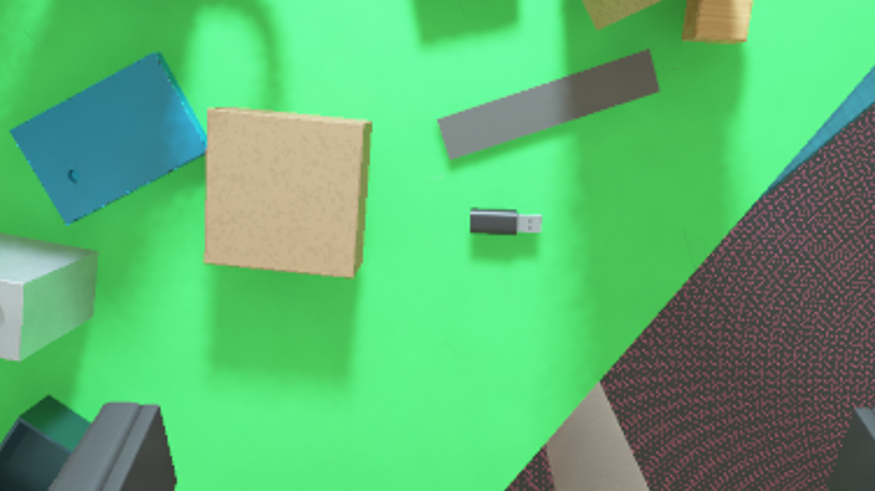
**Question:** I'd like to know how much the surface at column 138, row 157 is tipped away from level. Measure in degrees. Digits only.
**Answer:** 0

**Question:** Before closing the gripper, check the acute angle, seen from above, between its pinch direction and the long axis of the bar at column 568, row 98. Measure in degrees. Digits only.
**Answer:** 18

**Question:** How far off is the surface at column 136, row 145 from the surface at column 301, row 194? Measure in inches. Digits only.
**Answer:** 3.6

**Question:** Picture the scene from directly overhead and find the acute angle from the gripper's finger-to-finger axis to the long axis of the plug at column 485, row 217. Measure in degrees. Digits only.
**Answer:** 2

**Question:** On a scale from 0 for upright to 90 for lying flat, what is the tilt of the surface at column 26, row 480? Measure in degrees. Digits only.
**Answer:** 90

